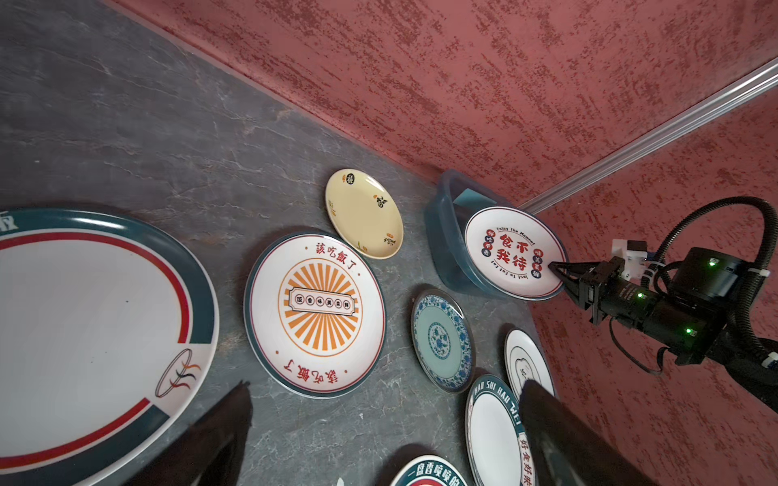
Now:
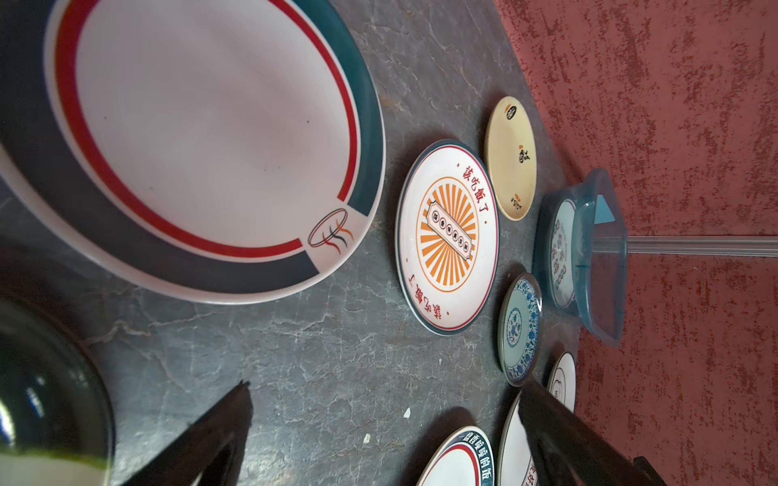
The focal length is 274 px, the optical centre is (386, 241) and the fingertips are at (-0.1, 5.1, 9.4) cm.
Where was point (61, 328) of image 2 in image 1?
out of view
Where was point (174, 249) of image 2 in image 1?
out of view
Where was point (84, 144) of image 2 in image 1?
out of view
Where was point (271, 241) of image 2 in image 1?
[115, 415]
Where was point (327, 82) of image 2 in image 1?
[135, 261]
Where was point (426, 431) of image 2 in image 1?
out of view
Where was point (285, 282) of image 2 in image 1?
[136, 443]
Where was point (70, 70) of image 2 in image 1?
out of view
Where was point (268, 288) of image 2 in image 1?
[116, 458]
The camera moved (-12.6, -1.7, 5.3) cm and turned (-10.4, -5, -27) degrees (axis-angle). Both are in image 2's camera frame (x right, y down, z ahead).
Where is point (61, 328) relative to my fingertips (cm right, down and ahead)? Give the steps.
In image 1: out of view, so can't triangulate
Depth ≈ 10.1 cm
Right of the camera ≈ -12.0 cm
Down from the camera ≈ 3.0 cm
From the fingertips = (right, down, depth) - fingertips = (-12.0, 3.0, 10.1) - (-0.1, 5.1, 9.4) = (-11.9, -2.1, 0.7) cm
Between the fingers? no
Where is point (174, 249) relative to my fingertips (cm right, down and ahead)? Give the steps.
In image 1: out of view, so can't triangulate
Depth ≈ 12.9 cm
Right of the camera = (x - centre x) * depth / focal length = (174 - 386) * 12.9 / 274 = -10.0 cm
Down from the camera = (y - centre y) * depth / focal length = (249 - 241) * 12.9 / 274 = 0.4 cm
From the fingertips = (right, down, depth) - fingertips = (-10.0, 0.4, 12.9) - (-0.1, 5.1, 9.4) = (-9.9, -4.7, 3.5) cm
Between the fingers? no
